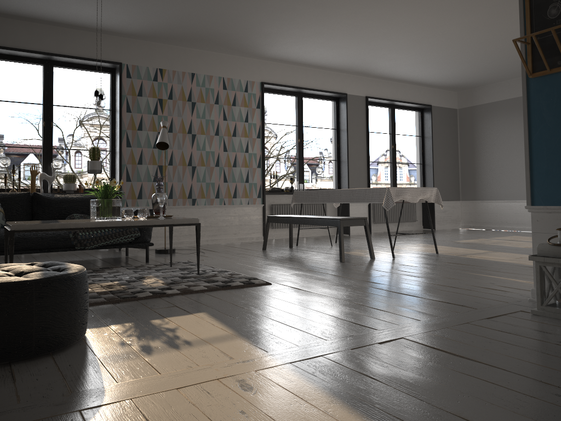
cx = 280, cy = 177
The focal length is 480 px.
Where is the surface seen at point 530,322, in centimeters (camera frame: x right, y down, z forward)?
(131, 76, 253)

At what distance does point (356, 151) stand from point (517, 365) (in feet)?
24.1

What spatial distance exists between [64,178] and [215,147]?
7.24 feet

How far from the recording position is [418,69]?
8.79 metres

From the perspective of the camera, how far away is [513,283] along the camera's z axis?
3.68 meters

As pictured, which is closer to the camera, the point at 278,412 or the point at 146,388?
the point at 278,412

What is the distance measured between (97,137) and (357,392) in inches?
1478

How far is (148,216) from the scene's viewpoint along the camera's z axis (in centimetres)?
447

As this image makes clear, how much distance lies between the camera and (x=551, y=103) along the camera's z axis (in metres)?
2.97

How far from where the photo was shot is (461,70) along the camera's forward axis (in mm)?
8950

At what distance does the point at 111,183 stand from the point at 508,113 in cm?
828

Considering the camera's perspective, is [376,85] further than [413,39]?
Yes

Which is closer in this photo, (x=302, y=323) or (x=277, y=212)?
(x=302, y=323)

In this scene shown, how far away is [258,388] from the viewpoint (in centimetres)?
168

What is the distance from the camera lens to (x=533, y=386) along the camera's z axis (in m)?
1.67

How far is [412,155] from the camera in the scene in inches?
2129

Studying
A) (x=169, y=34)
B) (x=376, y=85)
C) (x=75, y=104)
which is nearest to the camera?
(x=169, y=34)

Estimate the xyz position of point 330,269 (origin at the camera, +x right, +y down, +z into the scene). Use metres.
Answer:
(0.46, 0.86, 4.53)

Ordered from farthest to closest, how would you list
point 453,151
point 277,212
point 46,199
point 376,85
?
point 453,151
point 376,85
point 277,212
point 46,199

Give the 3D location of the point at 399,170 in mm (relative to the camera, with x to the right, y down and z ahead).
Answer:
(12938, -719, 52873)

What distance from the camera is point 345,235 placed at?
8903 millimetres

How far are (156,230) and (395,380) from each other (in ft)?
18.7

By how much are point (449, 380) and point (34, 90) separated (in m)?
37.7
